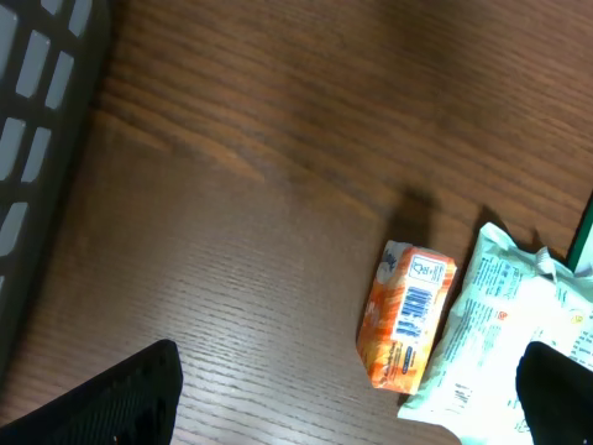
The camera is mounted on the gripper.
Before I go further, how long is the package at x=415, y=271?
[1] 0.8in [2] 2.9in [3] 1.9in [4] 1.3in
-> 2
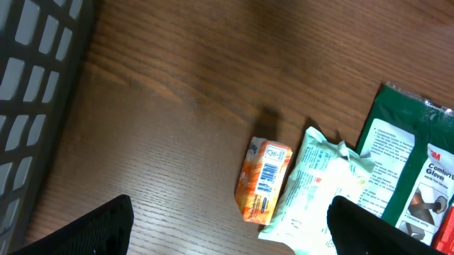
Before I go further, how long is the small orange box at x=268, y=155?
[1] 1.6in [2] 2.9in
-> 2
